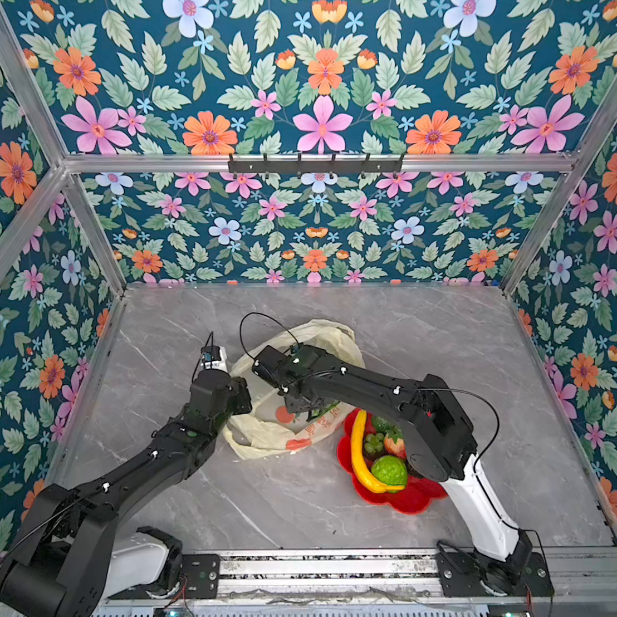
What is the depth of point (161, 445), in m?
0.603
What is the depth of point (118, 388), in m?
1.014
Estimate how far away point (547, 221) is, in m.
1.066
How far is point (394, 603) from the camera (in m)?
0.729
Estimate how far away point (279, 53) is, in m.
0.786
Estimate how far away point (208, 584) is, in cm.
74.7
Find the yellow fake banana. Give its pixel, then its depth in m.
(367, 475), 0.818 m
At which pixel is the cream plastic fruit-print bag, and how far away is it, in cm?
(271, 429), 87.7 cm
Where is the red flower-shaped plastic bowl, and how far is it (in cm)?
(419, 493), 82.7 cm
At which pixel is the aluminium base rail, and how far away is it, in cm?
(360, 572), 76.8 cm
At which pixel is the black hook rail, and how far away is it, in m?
(237, 167), 0.944 m
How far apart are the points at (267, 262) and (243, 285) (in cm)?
10.8
